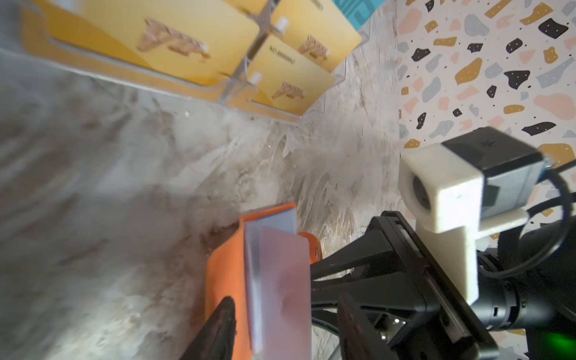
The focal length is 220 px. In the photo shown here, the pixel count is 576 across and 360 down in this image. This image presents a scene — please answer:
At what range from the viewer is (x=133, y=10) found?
91mm

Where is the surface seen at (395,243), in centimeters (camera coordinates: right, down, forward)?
(7.6, 4.3, 15.6)

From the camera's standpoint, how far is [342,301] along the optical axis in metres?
0.087

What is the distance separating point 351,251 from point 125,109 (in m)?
0.159

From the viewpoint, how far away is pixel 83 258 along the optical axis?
10.0 centimetres

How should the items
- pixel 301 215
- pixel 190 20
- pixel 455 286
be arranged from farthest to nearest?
1. pixel 301 215
2. pixel 455 286
3. pixel 190 20

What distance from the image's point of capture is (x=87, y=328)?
0.330 feet

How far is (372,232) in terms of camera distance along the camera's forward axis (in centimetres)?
16.6

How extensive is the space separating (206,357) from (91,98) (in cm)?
11.6

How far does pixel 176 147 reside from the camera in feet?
0.440

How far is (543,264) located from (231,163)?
0.216 meters

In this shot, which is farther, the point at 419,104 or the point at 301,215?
the point at 419,104

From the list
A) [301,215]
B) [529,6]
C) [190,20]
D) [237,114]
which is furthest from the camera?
[529,6]

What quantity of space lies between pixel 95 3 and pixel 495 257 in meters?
0.271

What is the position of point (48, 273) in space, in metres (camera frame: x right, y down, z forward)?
(-0.101, 0.037, 0.091)

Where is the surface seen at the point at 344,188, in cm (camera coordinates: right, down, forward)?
(8.3, 1.3, 32.2)

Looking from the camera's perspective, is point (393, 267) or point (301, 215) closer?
point (393, 267)

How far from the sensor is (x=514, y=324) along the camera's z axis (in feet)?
0.507

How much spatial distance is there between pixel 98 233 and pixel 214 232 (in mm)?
64

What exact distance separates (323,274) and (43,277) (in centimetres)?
14.3

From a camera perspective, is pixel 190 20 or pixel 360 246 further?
pixel 360 246

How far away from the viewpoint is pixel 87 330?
0.101 m

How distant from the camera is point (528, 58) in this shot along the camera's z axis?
0.509 meters
